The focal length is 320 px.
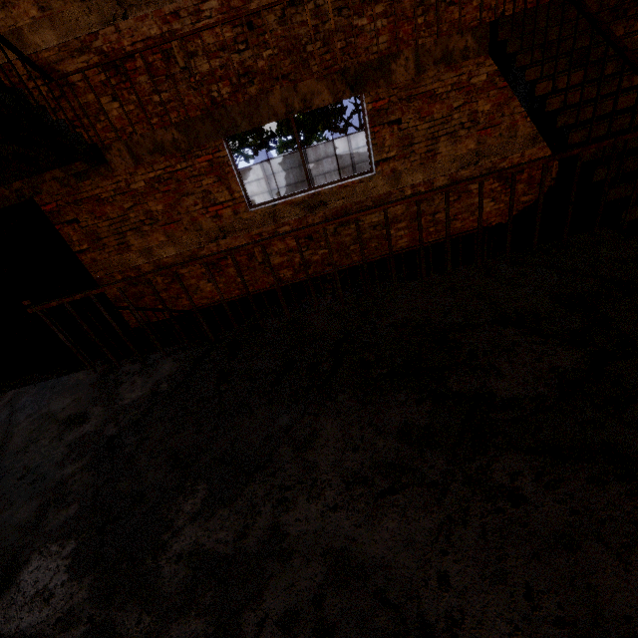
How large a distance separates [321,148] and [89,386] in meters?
21.0

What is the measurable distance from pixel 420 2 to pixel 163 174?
506 cm

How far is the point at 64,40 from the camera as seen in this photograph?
15.7ft

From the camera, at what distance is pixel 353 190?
6406 mm

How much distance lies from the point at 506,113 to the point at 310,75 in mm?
3675

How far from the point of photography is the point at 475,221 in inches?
277

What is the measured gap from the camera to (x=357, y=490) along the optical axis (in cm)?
163

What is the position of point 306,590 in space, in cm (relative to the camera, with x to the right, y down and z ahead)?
(-5, 115, 135)

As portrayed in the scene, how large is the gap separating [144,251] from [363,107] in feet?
16.9

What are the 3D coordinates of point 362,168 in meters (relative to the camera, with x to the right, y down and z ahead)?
(2.90, -10.04, 21.34)

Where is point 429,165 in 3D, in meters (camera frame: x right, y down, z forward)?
(2.17, -3.01, 6.29)

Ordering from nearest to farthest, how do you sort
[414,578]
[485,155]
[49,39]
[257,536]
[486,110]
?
[414,578], [257,536], [49,39], [486,110], [485,155]

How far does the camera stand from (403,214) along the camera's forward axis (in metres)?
6.78

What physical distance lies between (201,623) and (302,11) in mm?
6940

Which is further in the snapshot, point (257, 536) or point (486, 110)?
point (486, 110)

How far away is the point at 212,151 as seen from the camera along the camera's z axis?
227 inches

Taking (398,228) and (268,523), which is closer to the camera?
(268,523)

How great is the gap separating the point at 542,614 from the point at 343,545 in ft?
2.47

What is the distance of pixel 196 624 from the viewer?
1.36 m

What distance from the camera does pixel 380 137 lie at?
19.4ft

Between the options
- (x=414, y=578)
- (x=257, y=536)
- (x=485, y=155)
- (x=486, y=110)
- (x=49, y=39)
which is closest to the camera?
(x=414, y=578)

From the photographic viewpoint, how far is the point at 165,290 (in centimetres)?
722

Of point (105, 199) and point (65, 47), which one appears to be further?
point (105, 199)
